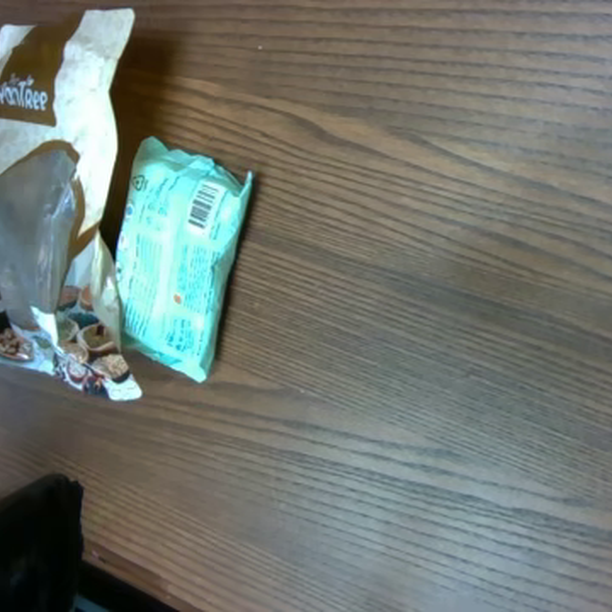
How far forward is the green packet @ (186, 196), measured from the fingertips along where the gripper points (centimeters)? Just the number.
23.2

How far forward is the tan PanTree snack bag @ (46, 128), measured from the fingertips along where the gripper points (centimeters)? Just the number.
23.9

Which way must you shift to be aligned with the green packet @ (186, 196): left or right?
left

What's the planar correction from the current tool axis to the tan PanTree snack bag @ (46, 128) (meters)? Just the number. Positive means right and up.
[-0.180, 0.034]

